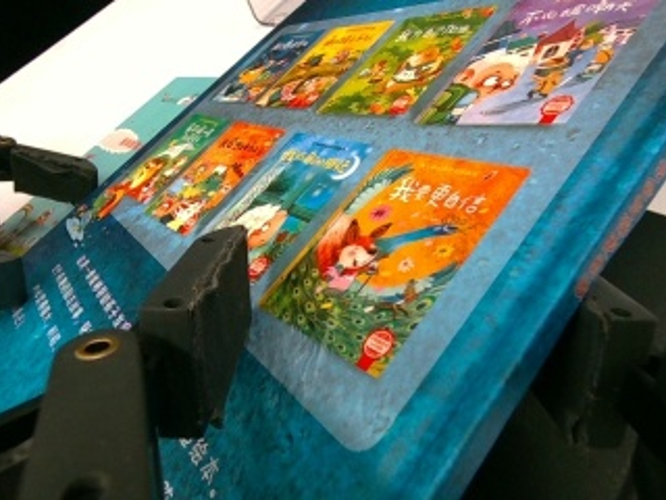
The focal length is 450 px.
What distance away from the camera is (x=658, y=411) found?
0.202 ft

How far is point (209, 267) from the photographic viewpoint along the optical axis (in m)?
0.081

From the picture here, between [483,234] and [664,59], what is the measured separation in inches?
1.94

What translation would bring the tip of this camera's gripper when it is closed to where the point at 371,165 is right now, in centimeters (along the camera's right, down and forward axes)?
(0.0, -2.9, 0.6)

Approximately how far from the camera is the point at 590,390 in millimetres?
68

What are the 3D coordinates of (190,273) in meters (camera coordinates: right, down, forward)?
(-0.025, 0.004, 0.080)

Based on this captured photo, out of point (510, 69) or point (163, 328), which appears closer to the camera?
point (163, 328)

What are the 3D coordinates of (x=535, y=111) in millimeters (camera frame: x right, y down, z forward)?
(42, -29, 94)

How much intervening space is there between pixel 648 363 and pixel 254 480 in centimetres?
6.5

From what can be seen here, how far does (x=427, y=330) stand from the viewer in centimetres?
7.6

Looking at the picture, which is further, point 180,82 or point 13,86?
point 13,86

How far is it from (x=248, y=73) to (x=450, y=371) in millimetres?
202

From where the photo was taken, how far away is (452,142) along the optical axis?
0.102 metres

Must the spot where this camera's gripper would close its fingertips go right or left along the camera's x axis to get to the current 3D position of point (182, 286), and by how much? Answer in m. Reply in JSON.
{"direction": "left", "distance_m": 0.035}

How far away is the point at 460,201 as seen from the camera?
0.089 m

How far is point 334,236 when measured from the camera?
102 millimetres

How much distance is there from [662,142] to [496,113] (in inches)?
1.34

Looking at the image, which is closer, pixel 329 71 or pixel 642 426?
pixel 642 426

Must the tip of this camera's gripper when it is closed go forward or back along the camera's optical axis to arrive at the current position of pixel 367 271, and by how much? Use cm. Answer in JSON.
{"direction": "back", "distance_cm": 2.1}

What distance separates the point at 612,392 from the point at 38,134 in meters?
0.415

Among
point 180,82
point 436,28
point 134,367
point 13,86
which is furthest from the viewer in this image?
point 13,86

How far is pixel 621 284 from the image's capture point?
12.3 centimetres

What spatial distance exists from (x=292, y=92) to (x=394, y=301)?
13.6cm

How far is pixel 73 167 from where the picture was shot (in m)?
0.217

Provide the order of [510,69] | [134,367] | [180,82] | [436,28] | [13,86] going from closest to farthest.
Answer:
[134,367]
[510,69]
[436,28]
[180,82]
[13,86]

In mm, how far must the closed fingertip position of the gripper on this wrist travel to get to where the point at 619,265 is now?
72

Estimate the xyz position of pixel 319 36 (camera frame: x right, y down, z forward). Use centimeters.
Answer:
(-0.6, -10.2, 21.6)
